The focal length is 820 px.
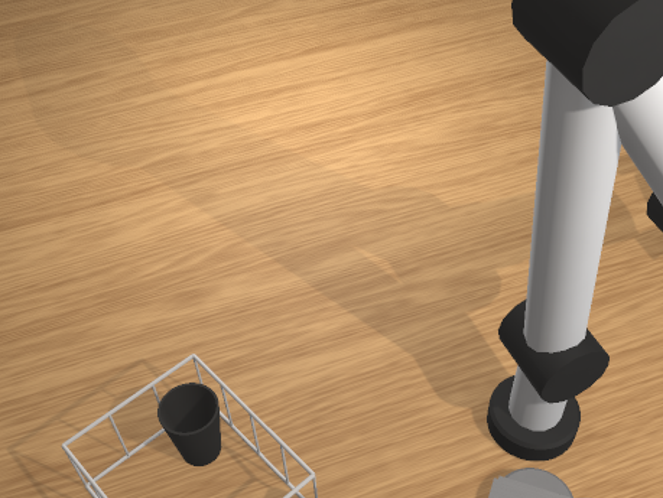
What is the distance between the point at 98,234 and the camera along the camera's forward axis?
1.204m

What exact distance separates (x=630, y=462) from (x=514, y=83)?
0.730 metres

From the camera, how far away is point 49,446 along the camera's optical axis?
37.80 inches

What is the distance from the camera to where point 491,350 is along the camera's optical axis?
1032mm

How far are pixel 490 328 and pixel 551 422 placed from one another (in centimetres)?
18.4

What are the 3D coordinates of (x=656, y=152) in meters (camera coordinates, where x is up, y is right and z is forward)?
(0.069, 0.235, 0.593)

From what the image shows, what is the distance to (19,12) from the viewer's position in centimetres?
164.1

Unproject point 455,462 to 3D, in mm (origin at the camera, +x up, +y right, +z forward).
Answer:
(-246, 143, 923)

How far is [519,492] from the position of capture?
608 millimetres

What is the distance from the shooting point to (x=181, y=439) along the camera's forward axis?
873 mm

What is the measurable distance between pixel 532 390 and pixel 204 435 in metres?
0.357

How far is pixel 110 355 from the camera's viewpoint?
3.444 ft

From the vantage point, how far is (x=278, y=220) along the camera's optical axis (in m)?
1.210

